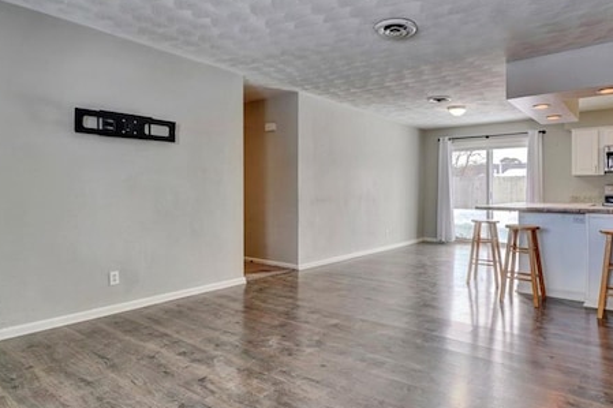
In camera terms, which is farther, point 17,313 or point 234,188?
point 234,188

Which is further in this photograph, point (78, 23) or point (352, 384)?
point (78, 23)

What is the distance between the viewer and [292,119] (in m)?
5.80

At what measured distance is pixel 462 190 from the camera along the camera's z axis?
27.3 feet

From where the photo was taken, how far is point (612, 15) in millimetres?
2780

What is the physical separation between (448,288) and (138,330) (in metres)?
3.21

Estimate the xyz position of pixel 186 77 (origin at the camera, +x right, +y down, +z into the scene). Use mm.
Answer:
(-1283, -1397, 4384)

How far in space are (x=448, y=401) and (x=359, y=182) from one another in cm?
510

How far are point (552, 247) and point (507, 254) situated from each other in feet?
1.57

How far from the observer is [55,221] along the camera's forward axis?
354 cm

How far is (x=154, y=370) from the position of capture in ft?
8.83

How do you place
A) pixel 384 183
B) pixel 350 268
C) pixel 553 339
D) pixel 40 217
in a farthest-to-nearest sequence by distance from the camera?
1. pixel 384 183
2. pixel 350 268
3. pixel 40 217
4. pixel 553 339

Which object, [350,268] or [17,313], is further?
[350,268]

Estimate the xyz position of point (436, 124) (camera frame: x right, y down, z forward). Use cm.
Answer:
(283, -173, 813)

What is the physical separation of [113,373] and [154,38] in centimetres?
290

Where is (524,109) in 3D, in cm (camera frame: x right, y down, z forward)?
(267, -115, 443)

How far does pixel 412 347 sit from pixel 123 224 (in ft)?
9.41

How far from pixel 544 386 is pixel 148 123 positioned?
13.0ft

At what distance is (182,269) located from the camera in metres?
4.45

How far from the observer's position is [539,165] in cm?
691

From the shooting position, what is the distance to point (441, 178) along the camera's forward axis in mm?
8363

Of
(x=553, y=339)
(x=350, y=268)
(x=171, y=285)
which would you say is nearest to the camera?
(x=553, y=339)

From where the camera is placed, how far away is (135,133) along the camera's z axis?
156 inches
